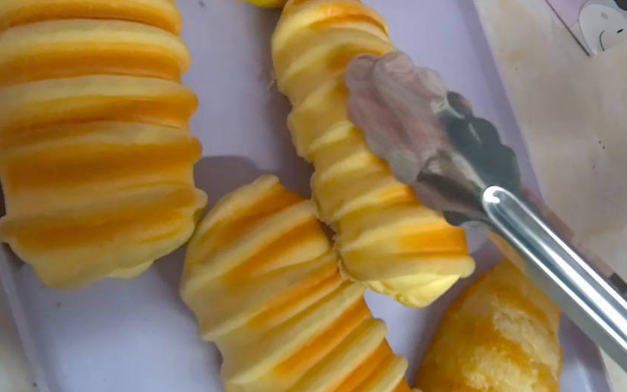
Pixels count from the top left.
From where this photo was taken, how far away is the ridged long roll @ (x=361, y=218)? 199 mm.
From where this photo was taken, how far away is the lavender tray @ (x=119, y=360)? 200 mm.
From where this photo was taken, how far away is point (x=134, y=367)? 202 mm.
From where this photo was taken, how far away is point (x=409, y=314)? 258 mm.
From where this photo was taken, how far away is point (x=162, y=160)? 182 mm.
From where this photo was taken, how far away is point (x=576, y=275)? 175 mm.
